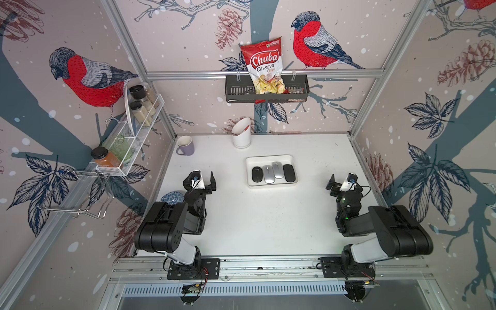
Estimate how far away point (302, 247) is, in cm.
79.4
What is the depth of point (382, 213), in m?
0.499
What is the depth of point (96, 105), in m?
0.693
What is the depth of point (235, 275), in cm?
73.4
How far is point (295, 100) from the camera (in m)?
0.910
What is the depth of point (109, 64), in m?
0.742
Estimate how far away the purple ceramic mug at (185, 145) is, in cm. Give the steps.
Edges: (185, 135), (185, 155)
Real size ≈ 11.5 cm
Size in pixels = 155 − 135 = 20 px
Focal length ≈ 190 px
Depth = focal length × real size ÷ size in pixels = 190 × 11.5 ÷ 20 = 109.2 cm
